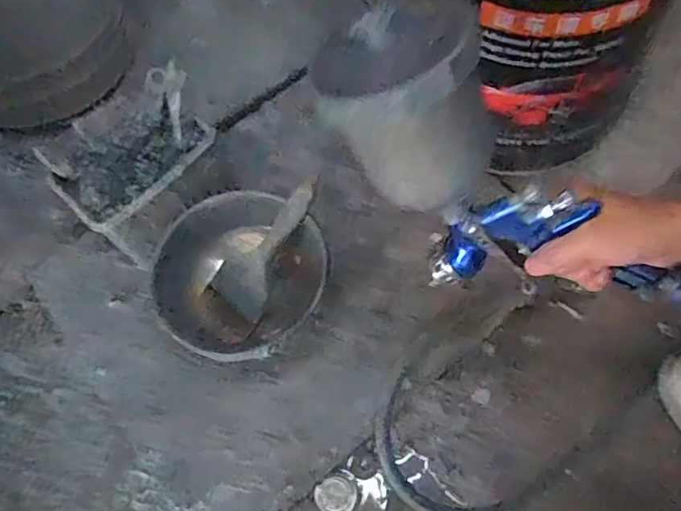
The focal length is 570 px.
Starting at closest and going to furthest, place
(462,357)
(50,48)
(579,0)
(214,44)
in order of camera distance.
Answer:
(579,0) → (462,357) → (50,48) → (214,44)

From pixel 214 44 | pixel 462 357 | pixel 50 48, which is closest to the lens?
pixel 462 357

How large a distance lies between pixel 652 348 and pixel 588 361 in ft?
0.23

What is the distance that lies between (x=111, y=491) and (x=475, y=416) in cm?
40.4

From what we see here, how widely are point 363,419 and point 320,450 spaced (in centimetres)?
5.3

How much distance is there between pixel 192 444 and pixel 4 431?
0.26 metres

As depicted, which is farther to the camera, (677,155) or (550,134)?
(677,155)

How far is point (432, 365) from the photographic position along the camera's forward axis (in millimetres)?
632

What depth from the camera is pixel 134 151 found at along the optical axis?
61.2 cm

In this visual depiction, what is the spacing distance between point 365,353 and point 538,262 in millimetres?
227

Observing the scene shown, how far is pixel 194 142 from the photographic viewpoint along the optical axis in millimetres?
601

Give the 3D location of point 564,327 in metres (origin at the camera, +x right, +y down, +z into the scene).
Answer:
(0.253, 0.082, 0.636)

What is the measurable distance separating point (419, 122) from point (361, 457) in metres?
0.41

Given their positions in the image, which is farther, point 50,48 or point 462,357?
point 50,48

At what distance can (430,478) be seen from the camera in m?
0.60

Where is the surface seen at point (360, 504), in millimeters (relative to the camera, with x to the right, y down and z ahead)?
(21, 262, 593)

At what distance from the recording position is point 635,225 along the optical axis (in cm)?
39.6

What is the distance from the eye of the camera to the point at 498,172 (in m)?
0.66

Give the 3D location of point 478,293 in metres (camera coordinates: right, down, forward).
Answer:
(0.155, 0.043, 0.636)

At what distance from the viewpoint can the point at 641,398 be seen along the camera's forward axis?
1.950 ft

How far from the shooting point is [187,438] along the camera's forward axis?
57.5 cm

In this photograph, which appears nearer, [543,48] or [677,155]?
[543,48]

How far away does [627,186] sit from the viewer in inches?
27.15
